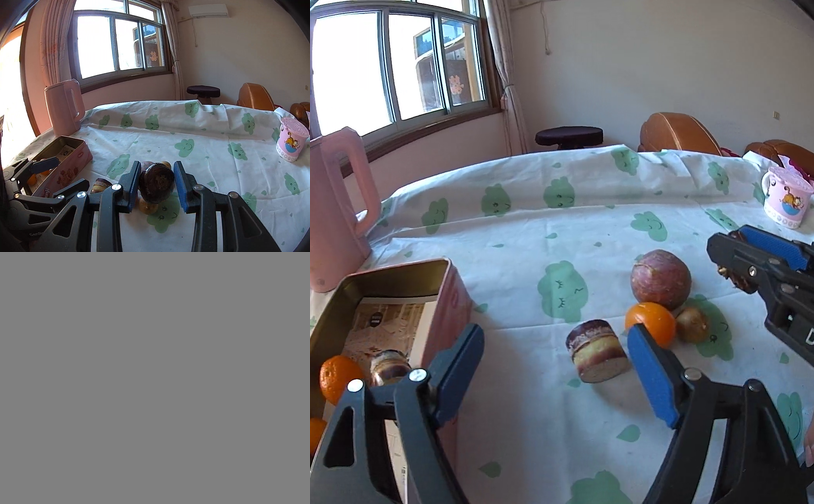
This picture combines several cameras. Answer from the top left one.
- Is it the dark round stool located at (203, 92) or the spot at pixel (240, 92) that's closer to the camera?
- The spot at pixel (240, 92).
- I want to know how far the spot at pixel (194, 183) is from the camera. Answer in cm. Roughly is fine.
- 8 centimeters.
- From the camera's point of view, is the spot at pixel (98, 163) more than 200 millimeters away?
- Yep.
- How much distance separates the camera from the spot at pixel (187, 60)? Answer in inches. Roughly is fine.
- 81 inches.
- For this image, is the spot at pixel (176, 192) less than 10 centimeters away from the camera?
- Nope.
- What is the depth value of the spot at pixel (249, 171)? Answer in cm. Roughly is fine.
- 17 centimeters.
